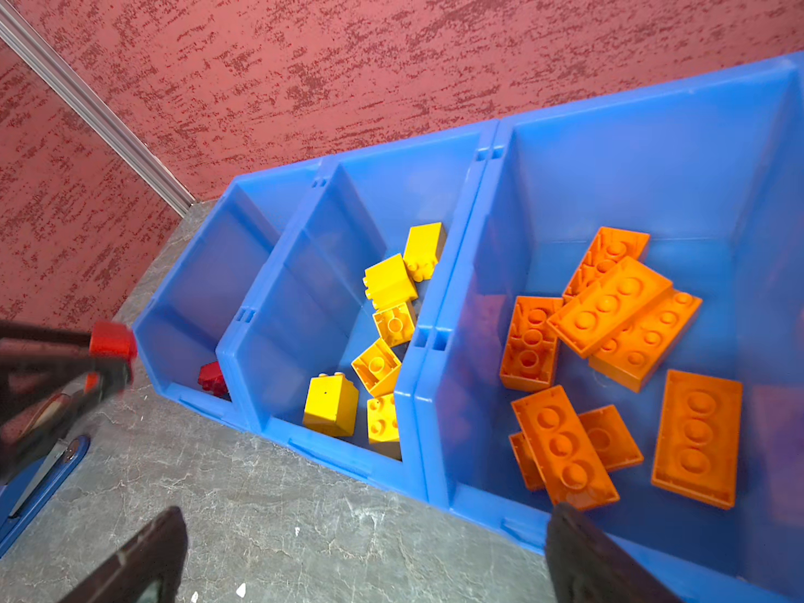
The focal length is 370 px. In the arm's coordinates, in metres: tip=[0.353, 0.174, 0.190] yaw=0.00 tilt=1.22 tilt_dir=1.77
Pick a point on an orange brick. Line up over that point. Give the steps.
Orange brick: at (697, 445)
Going straight down, the gripper lands at: (498, 597)
Error right in the image ≈ 0.121 m
Error up in the image ≈ 0.055 m
Image right, in the arm's axes = (cos(yaw), sin(yaw)) = (cos(0.00), sin(0.00)) = (1.000, 0.000)
Image up, in the arm's axes = (-sin(yaw), cos(yaw)) = (0.000, 1.000)
Move = error right · image right + error up · image up = 0.121 · (1.000, 0.000) + 0.055 · (0.000, 1.000) = (0.121, 0.055) m
New position = tip + move = (0.353, 0.174) + (0.121, 0.055) = (0.474, 0.229) m
Length of the move = √(0.121² + 0.055²) = 0.133 m
Lined up to begin with (within 0.02 m)? 0.133 ≥ 0.02, so no
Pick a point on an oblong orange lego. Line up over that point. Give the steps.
Oblong orange lego: at (573, 473)
Going straight down, the gripper lands at: (498, 597)
Error right in the image ≈ 0.058 m
Error up in the image ≈ 0.048 m
Image right, in the arm's axes = (cos(yaw), sin(yaw)) = (cos(0.00), sin(0.00)) = (1.000, 0.000)
Image up, in the arm's axes = (-sin(yaw), cos(yaw)) = (0.000, 1.000)
Move = error right · image right + error up · image up = 0.058 · (1.000, 0.000) + 0.048 · (0.000, 1.000) = (0.058, 0.048) m
New position = tip + move = (0.353, 0.174) + (0.058, 0.048) = (0.411, 0.222) m
Length of the move = √(0.058² + 0.048²) = 0.075 m
Lined up to begin with (within 0.02 m)? 0.075 ≥ 0.02, so no
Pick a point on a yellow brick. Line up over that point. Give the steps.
Yellow brick: at (332, 400)
Going straight down, the gripper lands at: (498, 597)
Error right in the image ≈ -0.094 m
Error up in the image ≈ 0.123 m
Image right, in the arm's axes = (cos(yaw), sin(yaw)) = (cos(0.00), sin(0.00)) = (1.000, 0.000)
Image up, in the arm's axes = (-sin(yaw), cos(yaw)) = (0.000, 1.000)
Move = error right · image right + error up · image up = -0.094 · (1.000, 0.000) + 0.123 · (0.000, 1.000) = (-0.094, 0.123) m
New position = tip + move = (0.353, 0.174) + (-0.094, 0.123) = (0.259, 0.297) m
Length of the move = √((-0.094)² + 0.123²) = 0.155 m
Lined up to begin with (within 0.02 m)? 0.155 ≥ 0.02, so no
